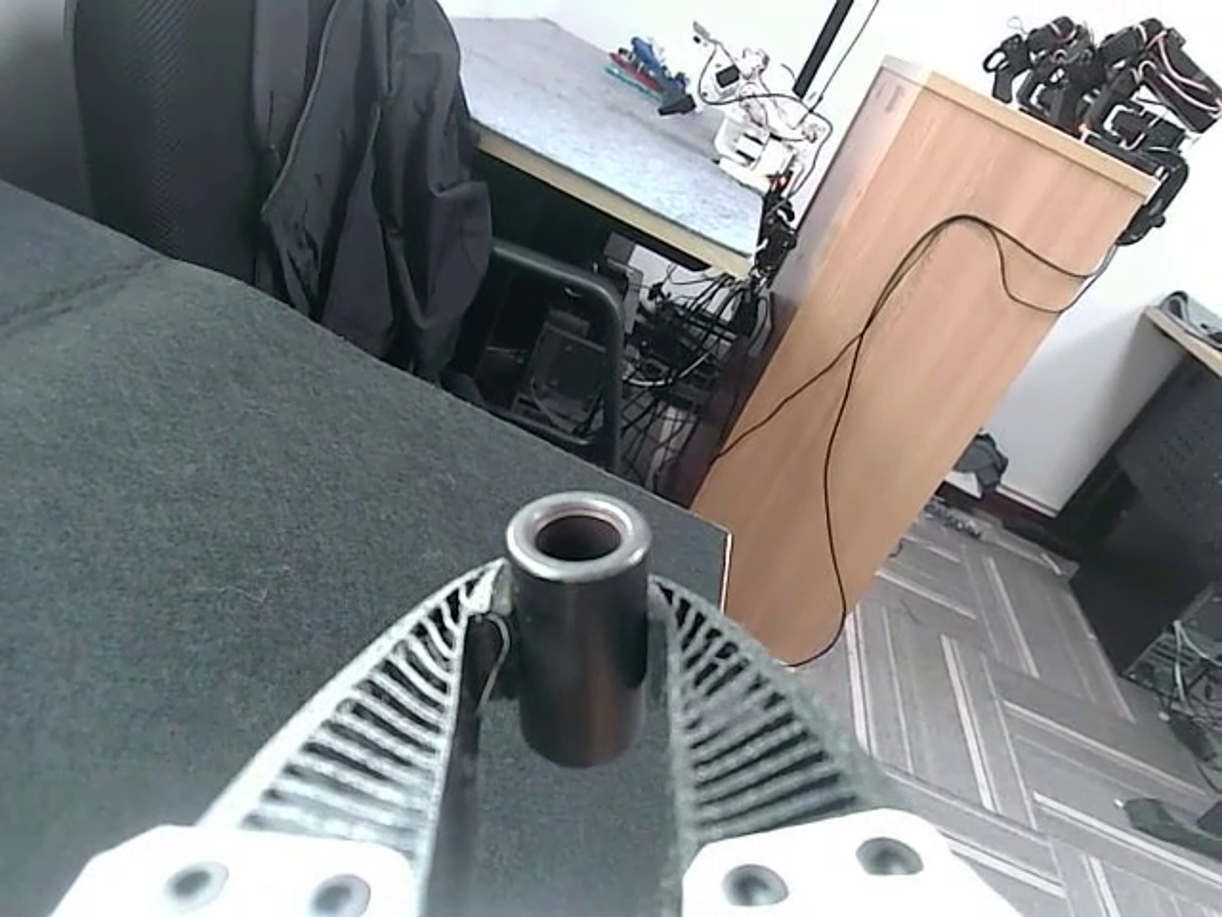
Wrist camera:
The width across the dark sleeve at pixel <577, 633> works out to 19 mm.
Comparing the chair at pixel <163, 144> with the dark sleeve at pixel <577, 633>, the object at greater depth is the chair.
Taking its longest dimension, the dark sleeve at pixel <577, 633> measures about 43 mm.
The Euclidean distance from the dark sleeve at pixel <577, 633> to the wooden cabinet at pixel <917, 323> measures 1349 mm.
